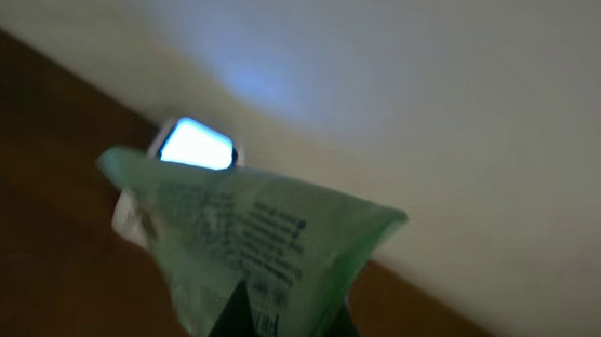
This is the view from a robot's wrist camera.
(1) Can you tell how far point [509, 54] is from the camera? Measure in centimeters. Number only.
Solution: 26.6
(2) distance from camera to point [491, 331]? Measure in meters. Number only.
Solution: 0.514
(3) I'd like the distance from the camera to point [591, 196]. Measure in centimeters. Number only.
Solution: 32.9
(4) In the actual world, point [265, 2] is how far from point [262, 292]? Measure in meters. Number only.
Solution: 0.274
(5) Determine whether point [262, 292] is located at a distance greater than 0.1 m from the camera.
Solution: no
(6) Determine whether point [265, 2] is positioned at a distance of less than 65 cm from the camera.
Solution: yes
